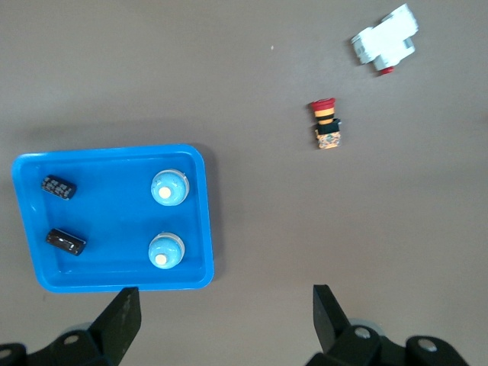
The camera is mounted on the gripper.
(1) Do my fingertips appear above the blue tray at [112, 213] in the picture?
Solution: no
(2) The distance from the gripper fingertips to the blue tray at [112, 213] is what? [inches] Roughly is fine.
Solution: 17 inches
